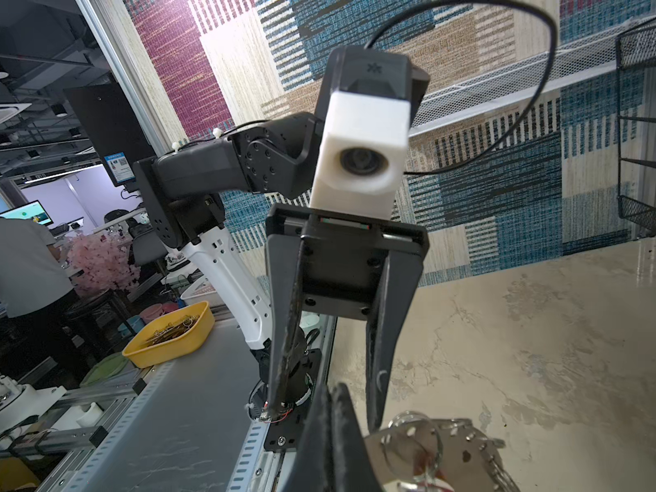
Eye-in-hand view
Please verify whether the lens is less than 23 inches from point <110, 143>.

no

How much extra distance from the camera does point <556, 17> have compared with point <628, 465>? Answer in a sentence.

The gap is 7.7 inches.

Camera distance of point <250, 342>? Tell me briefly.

Roughly 18.1 inches.

